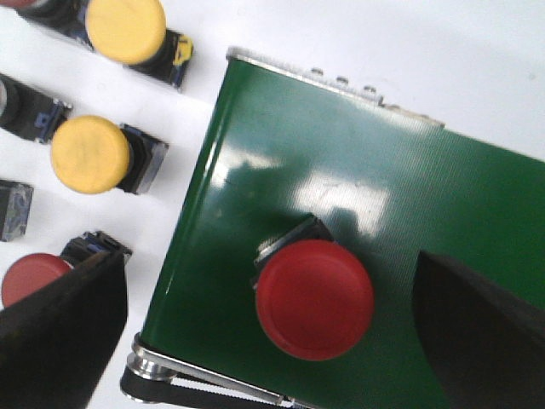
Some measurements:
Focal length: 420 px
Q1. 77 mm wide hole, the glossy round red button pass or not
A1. Yes.

